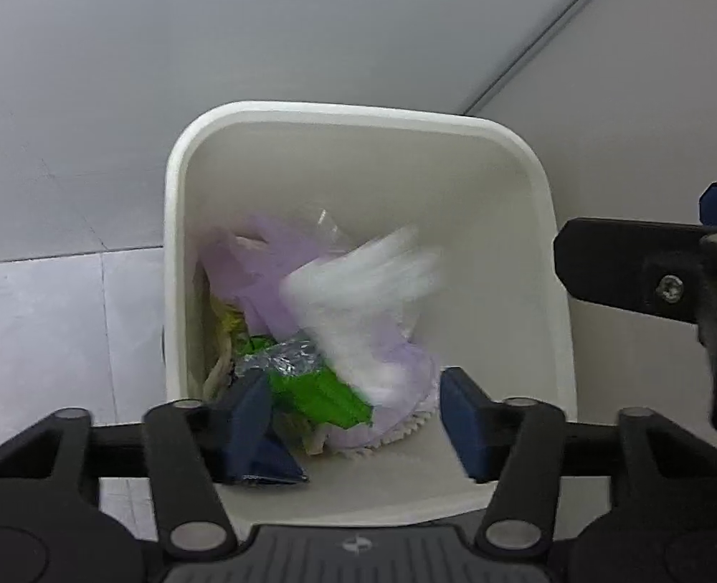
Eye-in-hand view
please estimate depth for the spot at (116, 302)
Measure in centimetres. approximately 60.6 centimetres
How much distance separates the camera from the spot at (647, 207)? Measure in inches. approximately 9.5 inches
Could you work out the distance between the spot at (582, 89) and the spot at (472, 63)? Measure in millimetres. approximately 79 millimetres
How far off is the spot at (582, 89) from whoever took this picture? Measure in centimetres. approximately 27.0 centimetres
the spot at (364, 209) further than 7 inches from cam yes
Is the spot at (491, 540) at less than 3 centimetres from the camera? no
